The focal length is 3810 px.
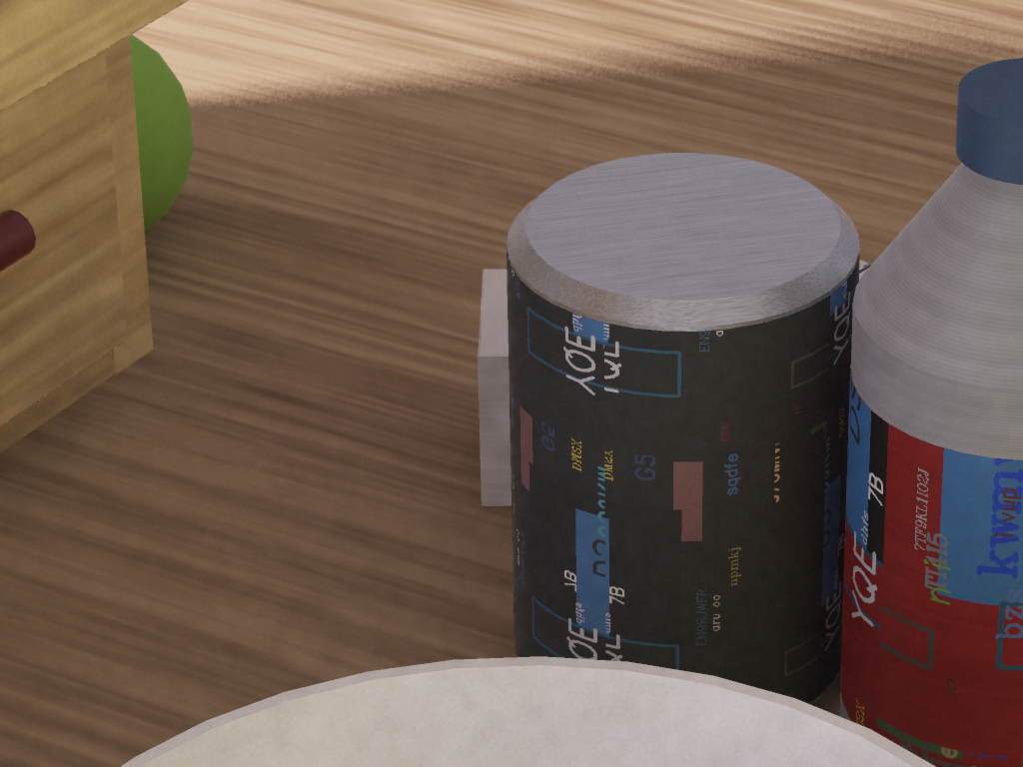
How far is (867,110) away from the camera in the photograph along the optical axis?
1.091 m

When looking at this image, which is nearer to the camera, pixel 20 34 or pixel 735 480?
pixel 20 34

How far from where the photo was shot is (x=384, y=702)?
2.410 ft

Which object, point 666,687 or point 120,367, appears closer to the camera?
point 666,687

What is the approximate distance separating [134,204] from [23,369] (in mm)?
62

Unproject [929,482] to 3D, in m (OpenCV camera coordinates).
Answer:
(0.083, 0.020, 0.756)

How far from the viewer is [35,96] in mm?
889

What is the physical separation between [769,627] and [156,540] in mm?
166

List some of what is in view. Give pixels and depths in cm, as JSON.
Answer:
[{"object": "can", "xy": [682, 419], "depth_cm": 77.9}]

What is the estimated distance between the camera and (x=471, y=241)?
1027 mm

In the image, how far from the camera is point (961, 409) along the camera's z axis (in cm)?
74.3

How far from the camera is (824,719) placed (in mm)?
719

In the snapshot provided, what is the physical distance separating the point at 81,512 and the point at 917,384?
0.247 meters

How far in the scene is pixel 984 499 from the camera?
2.465 ft

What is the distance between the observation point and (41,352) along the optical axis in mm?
918

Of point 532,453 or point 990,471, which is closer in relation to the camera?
point 990,471

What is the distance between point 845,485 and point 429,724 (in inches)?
4.91

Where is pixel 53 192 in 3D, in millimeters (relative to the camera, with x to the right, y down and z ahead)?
(-109, -45, 905)
